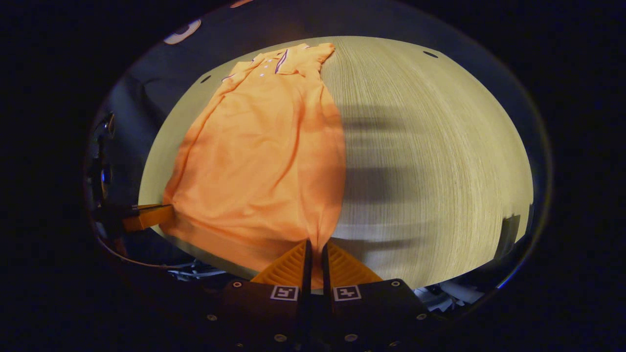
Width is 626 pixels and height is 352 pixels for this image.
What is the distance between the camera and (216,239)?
0.160 m

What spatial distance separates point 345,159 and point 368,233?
0.285 feet

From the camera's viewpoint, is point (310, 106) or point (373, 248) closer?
point (373, 248)

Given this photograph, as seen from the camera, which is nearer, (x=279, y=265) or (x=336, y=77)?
(x=279, y=265)

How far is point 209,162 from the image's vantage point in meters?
0.191

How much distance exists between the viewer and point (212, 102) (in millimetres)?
234

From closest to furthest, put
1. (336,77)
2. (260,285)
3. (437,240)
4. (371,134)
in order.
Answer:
1. (260,285)
2. (437,240)
3. (371,134)
4. (336,77)

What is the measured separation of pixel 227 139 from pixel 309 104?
0.130 metres

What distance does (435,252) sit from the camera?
10.7 cm

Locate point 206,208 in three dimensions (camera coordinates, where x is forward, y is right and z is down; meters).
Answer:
(0.167, -0.140, 0.041)

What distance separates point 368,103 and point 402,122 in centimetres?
5.4

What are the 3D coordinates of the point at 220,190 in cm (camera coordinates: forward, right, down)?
(17.3, -11.7, 1.5)

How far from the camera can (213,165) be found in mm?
187

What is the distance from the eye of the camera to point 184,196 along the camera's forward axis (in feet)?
0.597

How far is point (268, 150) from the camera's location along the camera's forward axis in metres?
0.175

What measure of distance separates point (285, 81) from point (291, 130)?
0.137 metres

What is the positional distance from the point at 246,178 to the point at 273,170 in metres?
0.036

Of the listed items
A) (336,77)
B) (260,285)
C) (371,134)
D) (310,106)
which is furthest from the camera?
(336,77)

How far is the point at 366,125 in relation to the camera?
166 millimetres

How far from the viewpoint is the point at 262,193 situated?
0.160 metres

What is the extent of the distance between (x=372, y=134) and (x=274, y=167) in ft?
0.386

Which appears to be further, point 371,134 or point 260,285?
point 371,134

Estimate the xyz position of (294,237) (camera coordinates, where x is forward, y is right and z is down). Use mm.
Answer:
(142, -19, 63)
